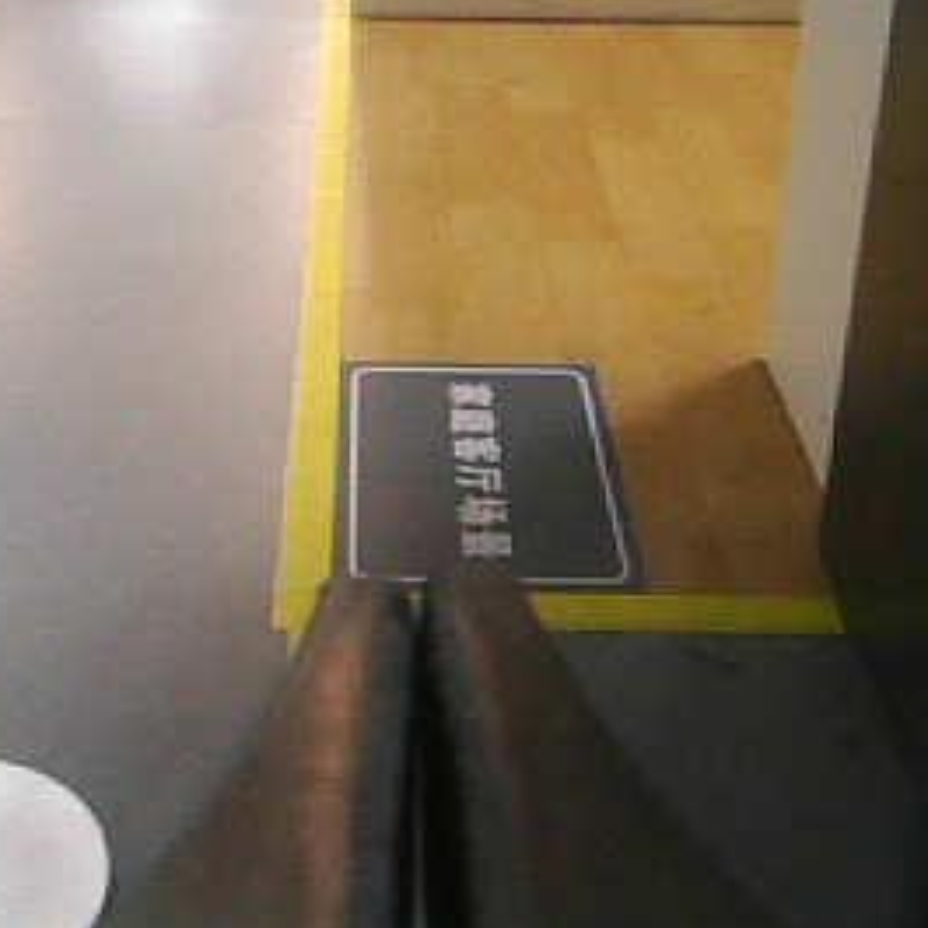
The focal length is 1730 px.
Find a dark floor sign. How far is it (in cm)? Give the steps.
Pixel: (488, 474)
Endpoints: (346, 473), (623, 479)
Size in pixels = √((623 − 346)² + (479 − 473)²) = 277 px
Physical size ≈ 29.5 cm
Depth = focal length × physical size ÷ size in pixels = 1730 × 29.5 ÷ 277 = 184.2 cm
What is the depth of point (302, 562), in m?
1.699
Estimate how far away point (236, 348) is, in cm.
209.6
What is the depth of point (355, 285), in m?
2.256
